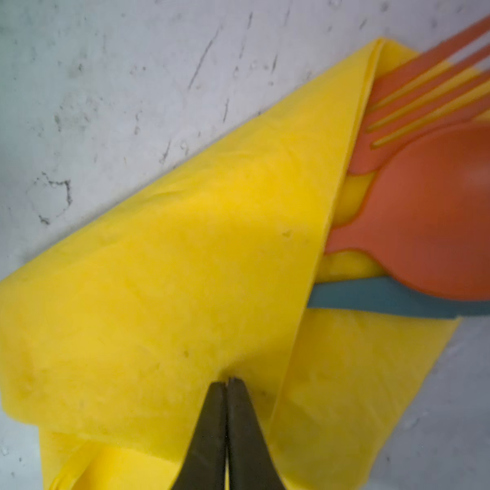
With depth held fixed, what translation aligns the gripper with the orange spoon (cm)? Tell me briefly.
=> Shift it 6.4 cm to the right and 6.1 cm up.
